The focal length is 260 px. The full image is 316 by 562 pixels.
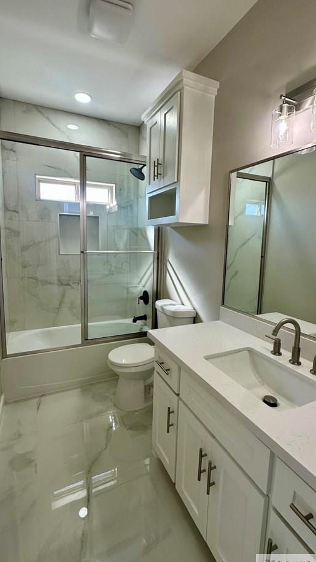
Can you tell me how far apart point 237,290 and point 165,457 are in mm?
1055

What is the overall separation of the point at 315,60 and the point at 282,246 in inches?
32.9

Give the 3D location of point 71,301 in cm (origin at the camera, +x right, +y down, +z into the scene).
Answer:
(-102, 24, 302)

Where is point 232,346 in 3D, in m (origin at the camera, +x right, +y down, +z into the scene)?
(0.39, 0.34, 1.37)

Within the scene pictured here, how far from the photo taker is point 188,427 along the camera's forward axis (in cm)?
121

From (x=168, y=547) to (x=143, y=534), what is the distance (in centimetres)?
12

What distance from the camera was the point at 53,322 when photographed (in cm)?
295

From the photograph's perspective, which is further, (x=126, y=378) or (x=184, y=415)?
(x=126, y=378)

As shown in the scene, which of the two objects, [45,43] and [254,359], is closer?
[254,359]

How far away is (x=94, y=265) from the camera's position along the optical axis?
2.69 metres

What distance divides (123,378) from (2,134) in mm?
2140

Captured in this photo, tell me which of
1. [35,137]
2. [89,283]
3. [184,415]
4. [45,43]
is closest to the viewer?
[184,415]

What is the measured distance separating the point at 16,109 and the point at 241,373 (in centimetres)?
297

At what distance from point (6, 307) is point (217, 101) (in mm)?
2507

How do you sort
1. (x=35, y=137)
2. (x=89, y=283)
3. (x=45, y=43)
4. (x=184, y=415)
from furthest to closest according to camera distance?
1. (x=89, y=283)
2. (x=35, y=137)
3. (x=45, y=43)
4. (x=184, y=415)

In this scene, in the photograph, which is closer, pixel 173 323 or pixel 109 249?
pixel 173 323

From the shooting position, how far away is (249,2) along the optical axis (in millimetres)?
1391

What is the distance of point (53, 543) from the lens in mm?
1214

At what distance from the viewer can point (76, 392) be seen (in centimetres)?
236

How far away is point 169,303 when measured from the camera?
2302mm

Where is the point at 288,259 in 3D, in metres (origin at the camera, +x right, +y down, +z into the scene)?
(0.66, -0.11, 1.33)

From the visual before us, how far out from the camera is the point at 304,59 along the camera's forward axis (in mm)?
1185

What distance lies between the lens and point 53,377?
2.35 meters
